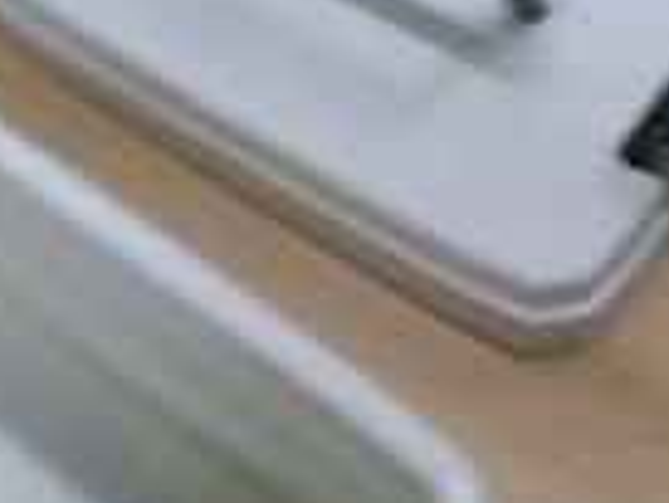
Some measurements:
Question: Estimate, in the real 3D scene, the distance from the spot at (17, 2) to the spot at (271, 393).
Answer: 22.7 cm

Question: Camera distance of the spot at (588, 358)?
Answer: 30.3 cm

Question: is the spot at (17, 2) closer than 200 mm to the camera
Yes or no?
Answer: No

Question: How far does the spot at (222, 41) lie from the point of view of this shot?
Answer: 33.4 cm

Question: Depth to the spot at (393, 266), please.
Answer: 31.1 cm

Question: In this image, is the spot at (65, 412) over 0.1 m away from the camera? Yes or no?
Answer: Yes

